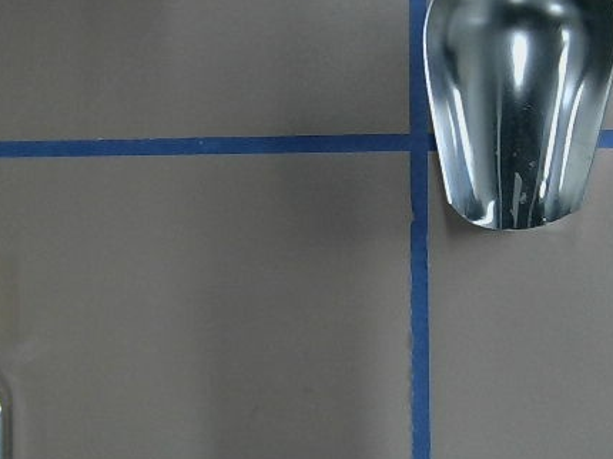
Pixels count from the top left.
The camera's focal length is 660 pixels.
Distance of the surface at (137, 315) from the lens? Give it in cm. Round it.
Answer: 39 centimetres
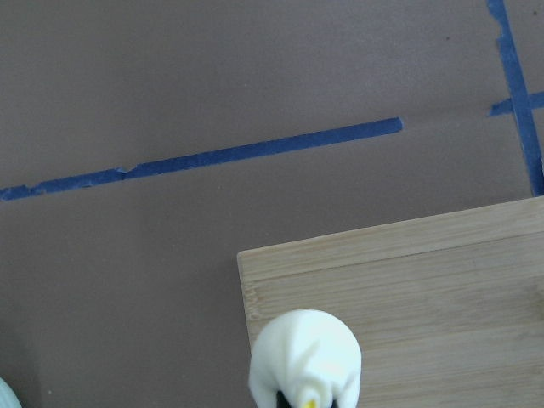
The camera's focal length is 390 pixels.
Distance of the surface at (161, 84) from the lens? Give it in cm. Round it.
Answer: 29 centimetres
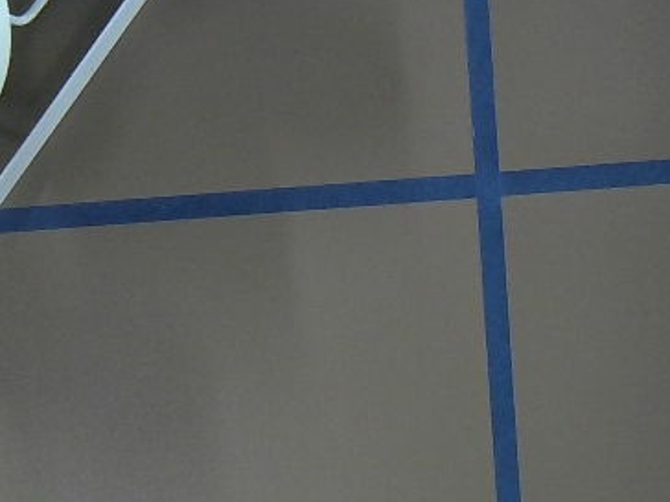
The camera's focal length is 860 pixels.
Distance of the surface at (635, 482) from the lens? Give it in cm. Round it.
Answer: 35 centimetres
